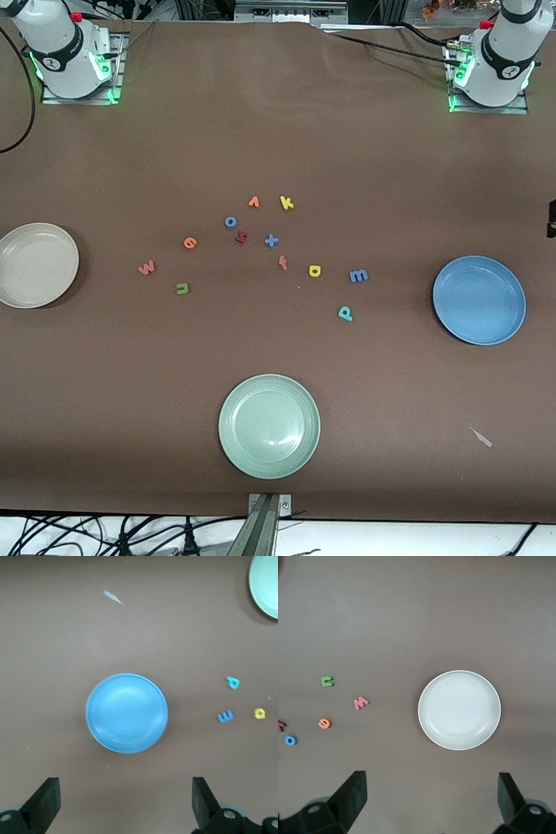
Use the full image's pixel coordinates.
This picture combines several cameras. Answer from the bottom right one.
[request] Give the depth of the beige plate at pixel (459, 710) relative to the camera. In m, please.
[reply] 0.556 m.
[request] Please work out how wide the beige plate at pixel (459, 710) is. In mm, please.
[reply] 200 mm.
